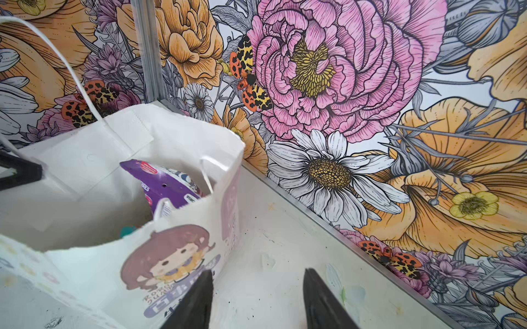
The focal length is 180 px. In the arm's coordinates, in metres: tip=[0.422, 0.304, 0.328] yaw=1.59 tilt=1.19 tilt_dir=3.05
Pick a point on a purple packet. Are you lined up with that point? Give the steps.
Purple packet: pixel (163, 182)
Spot straight below the gripper: (209, 325)
Error right in the picture ~ -0.092 m
Error up in the picture ~ 0.120 m
Picture right, in the arm's axes = (cos(yaw), sin(yaw)) = (cos(1.59), sin(1.59)) = (-0.019, 1.000)
Picture up, in the arm's axes = (-sin(yaw), cos(yaw)) = (-1.000, -0.019)
Move = error right * picture right + error up * picture up = -0.092 * (-0.019, 1.000) + 0.120 * (-1.000, -0.019) = (-0.118, -0.094) m
Target = tip + move = (0.422, 0.304) + (-0.118, -0.094) = (0.304, 0.210) m
Length of the move = sqrt((-0.118)**2 + (-0.094)**2) = 0.151 m
Lined up (within 0.02 m)? 0.151 >= 0.02, so no
